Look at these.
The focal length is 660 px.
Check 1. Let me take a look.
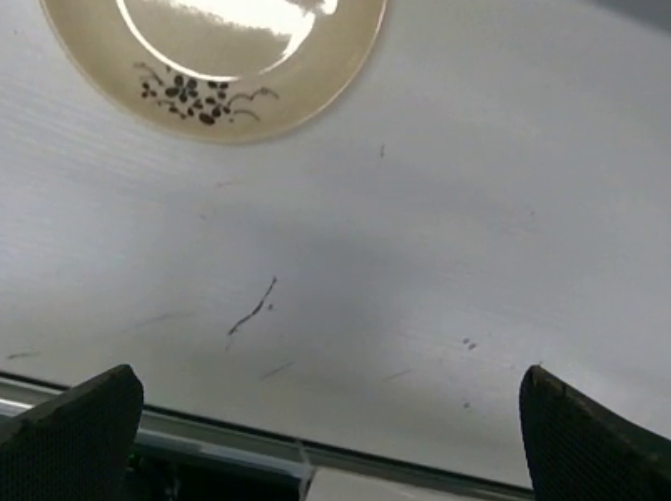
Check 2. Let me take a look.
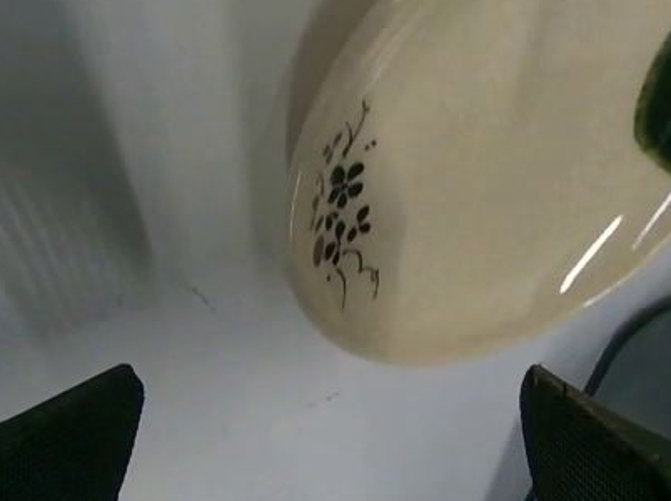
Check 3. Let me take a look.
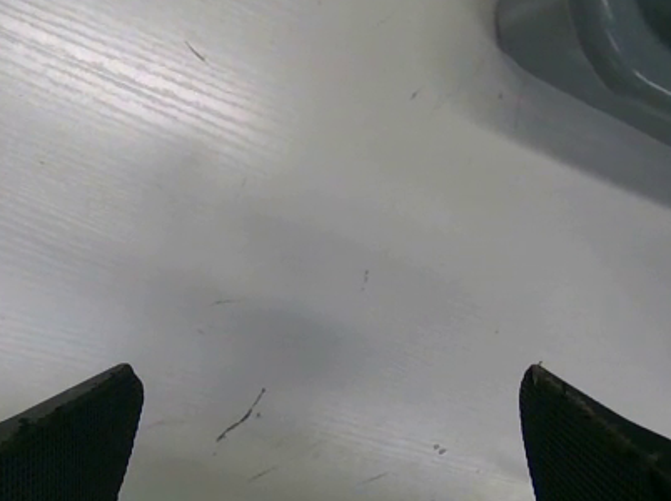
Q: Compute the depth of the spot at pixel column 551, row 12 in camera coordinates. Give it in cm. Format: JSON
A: {"answer_cm": 27.4}
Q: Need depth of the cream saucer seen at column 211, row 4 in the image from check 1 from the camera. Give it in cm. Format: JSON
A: {"answer_cm": 30.4}
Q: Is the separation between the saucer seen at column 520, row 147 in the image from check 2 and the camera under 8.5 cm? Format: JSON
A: {"answer": false}
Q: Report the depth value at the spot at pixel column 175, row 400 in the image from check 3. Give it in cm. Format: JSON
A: {"answer_cm": 35.5}
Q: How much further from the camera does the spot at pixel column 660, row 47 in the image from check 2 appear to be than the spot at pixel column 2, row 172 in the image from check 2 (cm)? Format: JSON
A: {"answer_cm": 5.0}
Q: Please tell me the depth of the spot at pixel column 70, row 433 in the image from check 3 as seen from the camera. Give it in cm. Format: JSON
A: {"answer_cm": 11.1}
